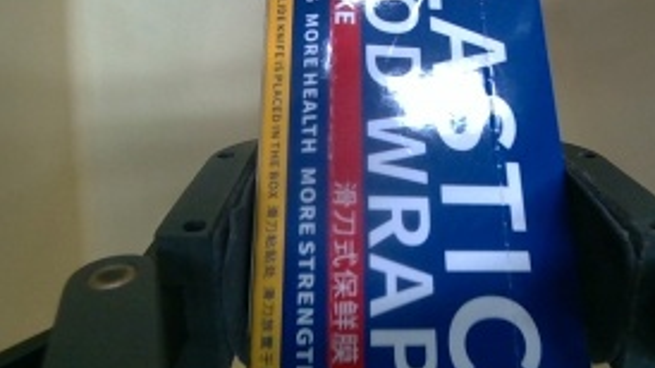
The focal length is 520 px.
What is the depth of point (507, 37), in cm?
9.1
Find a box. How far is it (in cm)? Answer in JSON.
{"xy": [417, 330], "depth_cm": 7.4}
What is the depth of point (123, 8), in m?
0.20
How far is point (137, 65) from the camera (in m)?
0.21
